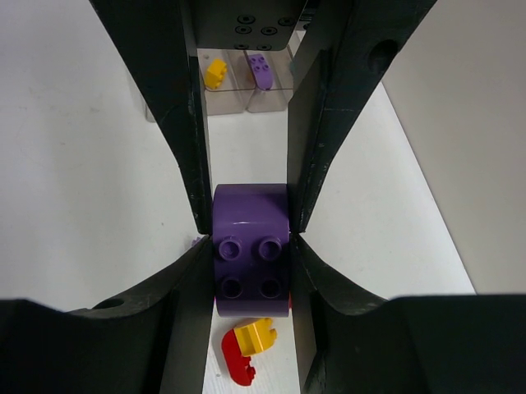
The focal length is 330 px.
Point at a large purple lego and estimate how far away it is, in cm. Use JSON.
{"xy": [251, 213], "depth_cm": 13.6}
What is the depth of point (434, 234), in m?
0.569
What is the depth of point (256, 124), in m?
0.523
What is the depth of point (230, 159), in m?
0.486
